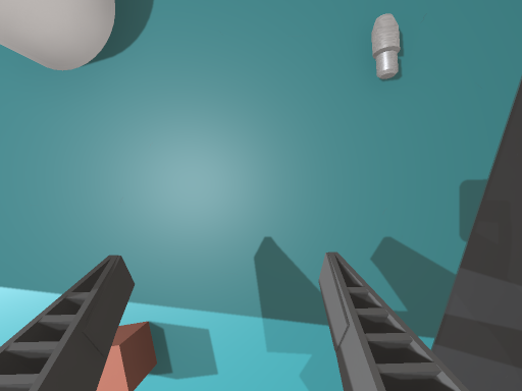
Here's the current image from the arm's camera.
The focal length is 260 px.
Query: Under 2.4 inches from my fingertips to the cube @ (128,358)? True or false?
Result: False.
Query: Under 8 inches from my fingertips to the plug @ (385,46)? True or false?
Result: True.
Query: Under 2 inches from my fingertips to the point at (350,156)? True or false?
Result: False.
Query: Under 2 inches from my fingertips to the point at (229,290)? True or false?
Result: False.
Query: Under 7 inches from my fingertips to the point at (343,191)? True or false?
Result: True.
